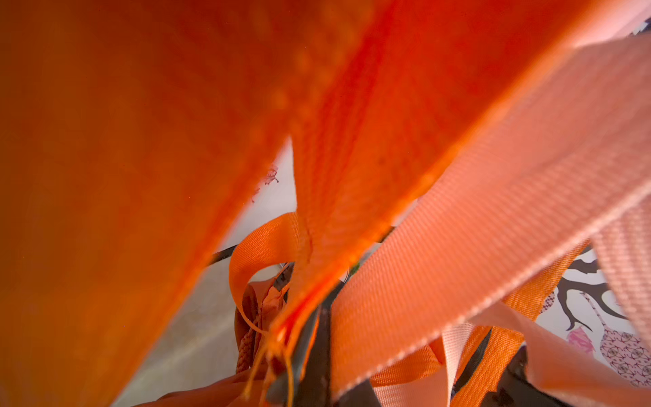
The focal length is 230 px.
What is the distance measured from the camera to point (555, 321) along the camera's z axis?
0.485m

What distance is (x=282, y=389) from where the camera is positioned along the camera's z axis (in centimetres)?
6.0

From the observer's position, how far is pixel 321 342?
0.074m

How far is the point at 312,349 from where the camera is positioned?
0.234 feet

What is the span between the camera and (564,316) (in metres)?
0.474

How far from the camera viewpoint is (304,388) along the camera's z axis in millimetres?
60

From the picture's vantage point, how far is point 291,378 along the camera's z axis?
6.3 centimetres

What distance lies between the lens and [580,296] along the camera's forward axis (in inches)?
17.74
